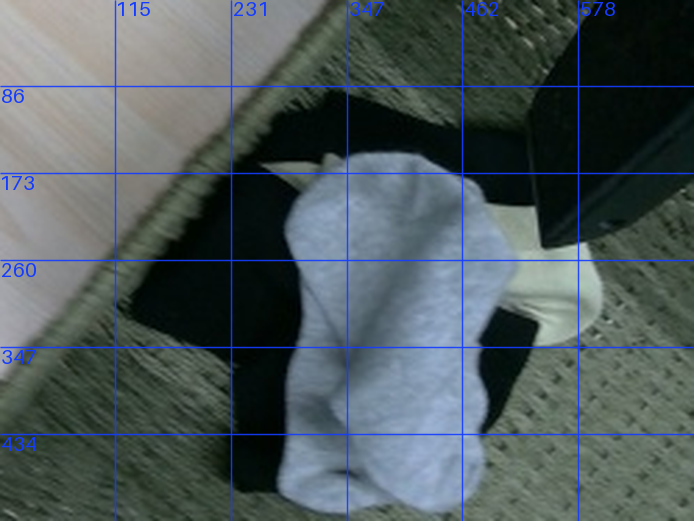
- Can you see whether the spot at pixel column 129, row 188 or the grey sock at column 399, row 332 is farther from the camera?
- The spot at pixel column 129, row 188
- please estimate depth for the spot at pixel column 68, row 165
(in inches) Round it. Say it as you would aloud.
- Nine inches
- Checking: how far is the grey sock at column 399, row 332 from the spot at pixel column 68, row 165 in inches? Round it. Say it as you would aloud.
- Six inches
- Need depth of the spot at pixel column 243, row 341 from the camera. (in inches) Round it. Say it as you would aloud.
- Nine inches
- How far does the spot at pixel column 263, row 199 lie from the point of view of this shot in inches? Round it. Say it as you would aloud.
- Nine inches
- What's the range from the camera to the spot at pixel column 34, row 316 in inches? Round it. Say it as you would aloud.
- Nine inches
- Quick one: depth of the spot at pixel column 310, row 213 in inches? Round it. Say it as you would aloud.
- Eight inches
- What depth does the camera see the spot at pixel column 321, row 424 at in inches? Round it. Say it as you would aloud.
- Nine inches
